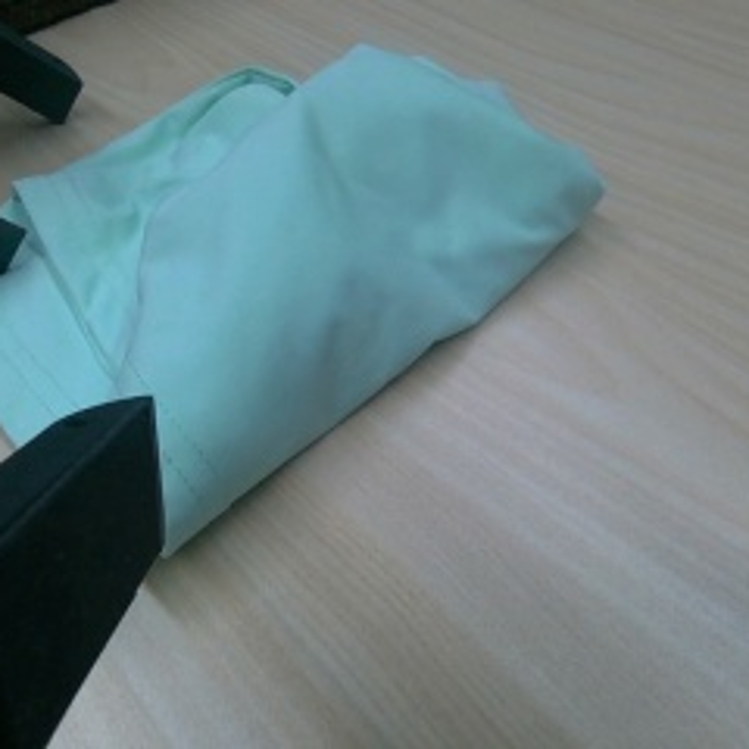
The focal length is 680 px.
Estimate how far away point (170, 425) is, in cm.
14.3
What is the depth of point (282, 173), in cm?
17.0
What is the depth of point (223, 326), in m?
0.151
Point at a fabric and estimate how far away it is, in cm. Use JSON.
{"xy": [310, 223], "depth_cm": 16.5}
